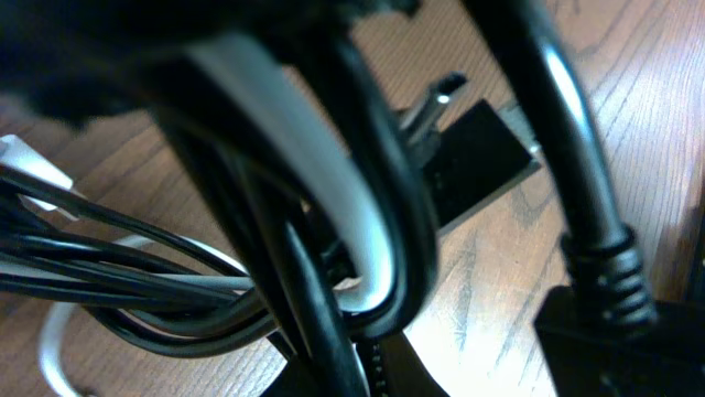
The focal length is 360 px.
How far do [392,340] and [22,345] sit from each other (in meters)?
0.19

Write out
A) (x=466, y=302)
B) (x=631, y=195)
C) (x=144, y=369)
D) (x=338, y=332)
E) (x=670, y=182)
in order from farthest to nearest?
(x=670, y=182), (x=631, y=195), (x=466, y=302), (x=144, y=369), (x=338, y=332)

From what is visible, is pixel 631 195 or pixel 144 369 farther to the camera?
pixel 631 195

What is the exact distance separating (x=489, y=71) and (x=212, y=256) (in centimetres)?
25.3

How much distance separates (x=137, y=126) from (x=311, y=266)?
18.3 centimetres

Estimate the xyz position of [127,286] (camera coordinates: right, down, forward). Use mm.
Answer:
(-71, 27, 111)

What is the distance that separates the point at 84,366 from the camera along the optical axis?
17.0 centimetres

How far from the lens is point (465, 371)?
233mm

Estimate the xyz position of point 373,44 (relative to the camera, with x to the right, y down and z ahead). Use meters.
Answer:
(0.014, -0.113, 0.262)

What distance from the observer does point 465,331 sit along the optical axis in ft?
0.78

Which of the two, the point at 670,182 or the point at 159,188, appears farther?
the point at 670,182

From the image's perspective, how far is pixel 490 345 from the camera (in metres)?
0.24

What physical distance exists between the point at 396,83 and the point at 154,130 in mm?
162

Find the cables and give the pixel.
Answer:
[332, 188]

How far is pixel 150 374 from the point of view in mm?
178

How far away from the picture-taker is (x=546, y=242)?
0.28 m

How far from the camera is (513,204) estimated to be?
0.897ft

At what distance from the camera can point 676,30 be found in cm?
39.9
